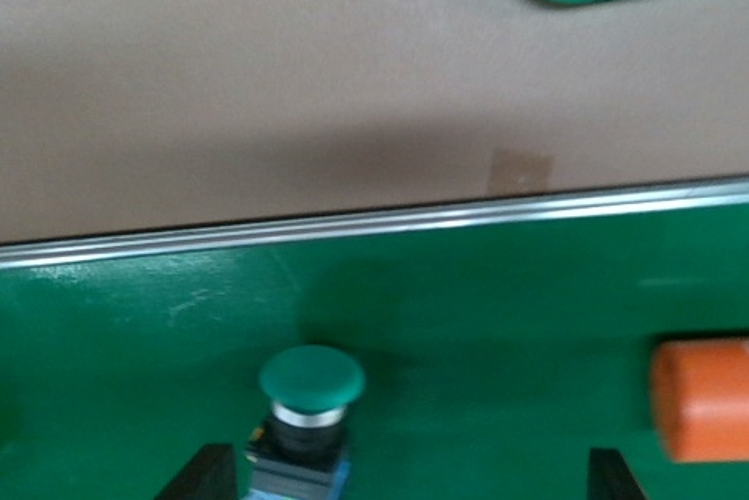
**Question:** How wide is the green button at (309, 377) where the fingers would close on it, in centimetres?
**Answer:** ~2.7 centimetres

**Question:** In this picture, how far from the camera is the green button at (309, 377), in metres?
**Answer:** ~0.235 metres

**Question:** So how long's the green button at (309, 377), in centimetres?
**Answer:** ~4.0 centimetres

